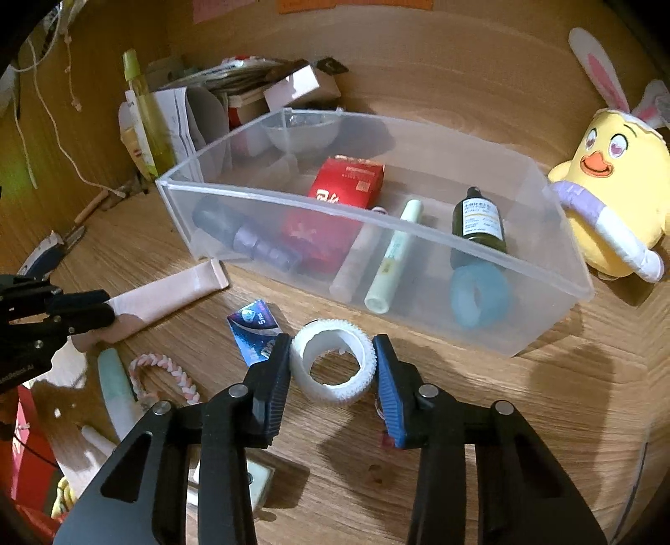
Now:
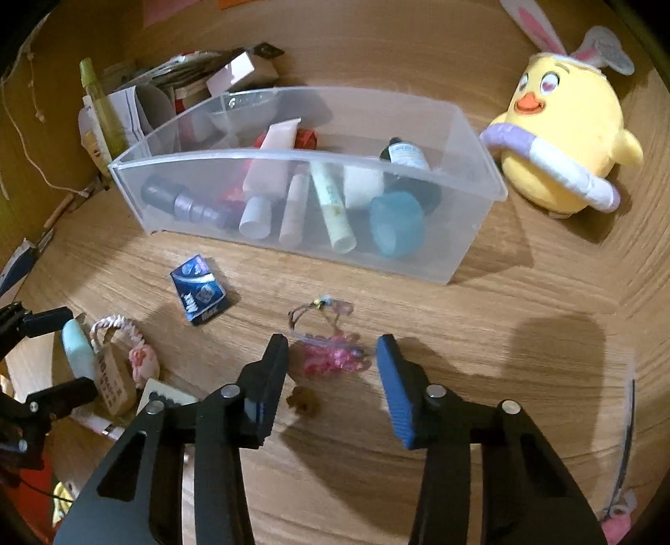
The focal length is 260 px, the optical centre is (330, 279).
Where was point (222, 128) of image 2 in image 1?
[280, 146]
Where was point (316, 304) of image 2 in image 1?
hidden
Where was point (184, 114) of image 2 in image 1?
[241, 130]
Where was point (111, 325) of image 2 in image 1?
[155, 364]
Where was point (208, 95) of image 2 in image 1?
[266, 108]
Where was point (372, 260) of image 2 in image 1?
[450, 331]
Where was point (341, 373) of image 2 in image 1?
hidden
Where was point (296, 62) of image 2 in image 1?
[360, 81]
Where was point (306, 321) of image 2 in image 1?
hidden
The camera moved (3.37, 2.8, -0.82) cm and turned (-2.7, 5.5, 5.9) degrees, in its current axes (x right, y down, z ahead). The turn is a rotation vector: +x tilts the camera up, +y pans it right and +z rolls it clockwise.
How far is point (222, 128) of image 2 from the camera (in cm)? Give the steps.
In image 1: (280, 146)
Lens distortion: too large to triangulate
Estimated depth: about 24.2 cm
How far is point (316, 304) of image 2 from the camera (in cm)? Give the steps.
In image 1: hidden, so can't triangulate
Estimated depth: about 14.6 cm
